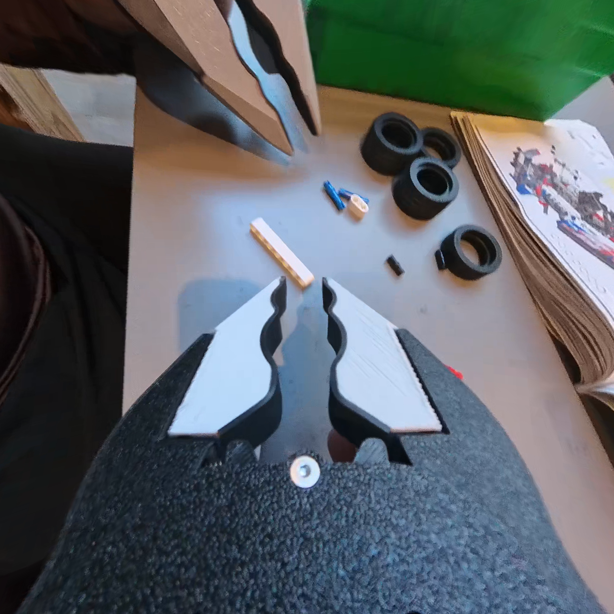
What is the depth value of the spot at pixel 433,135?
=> It's about 0.22 m away.
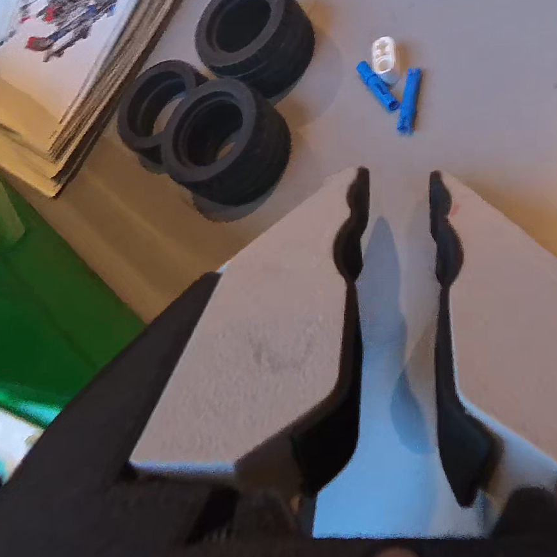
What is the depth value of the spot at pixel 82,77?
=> It's about 0.26 m away.
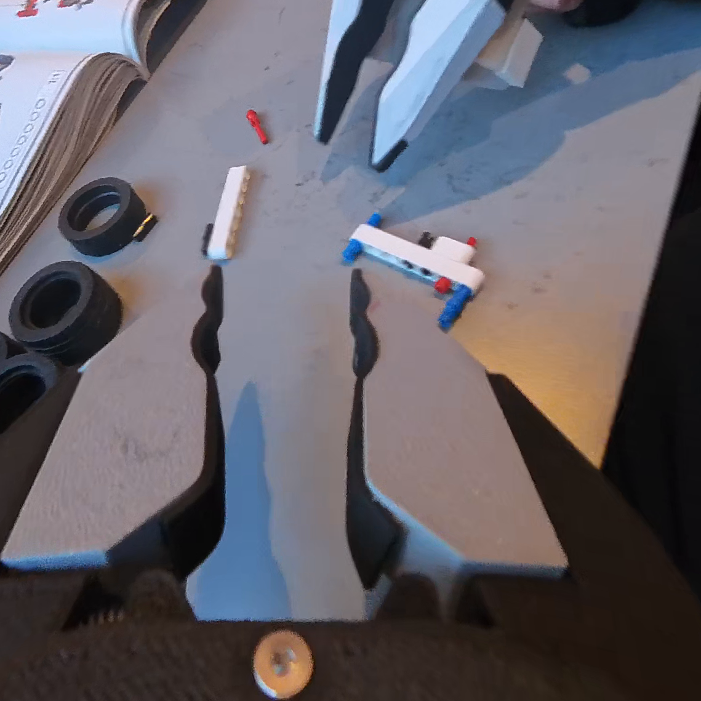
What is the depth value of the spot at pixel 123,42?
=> It's about 0.28 m away.
